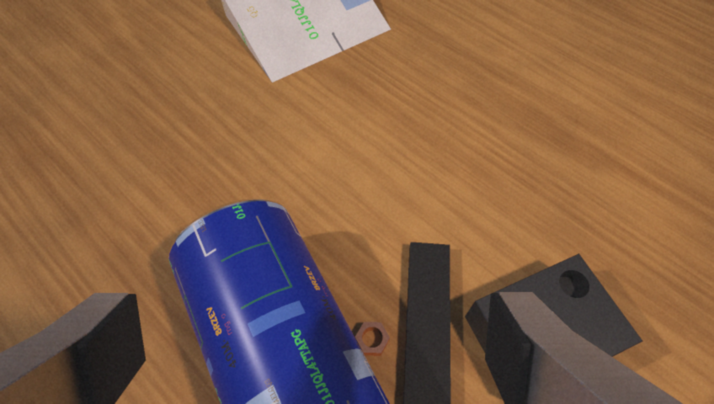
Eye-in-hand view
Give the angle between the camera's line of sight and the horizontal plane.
61 deg
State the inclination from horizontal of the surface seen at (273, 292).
15 deg
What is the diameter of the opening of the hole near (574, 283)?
15 millimetres
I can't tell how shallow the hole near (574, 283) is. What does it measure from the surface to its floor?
10 millimetres
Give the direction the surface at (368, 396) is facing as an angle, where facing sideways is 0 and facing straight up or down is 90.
40 deg
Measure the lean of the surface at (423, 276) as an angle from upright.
90 deg
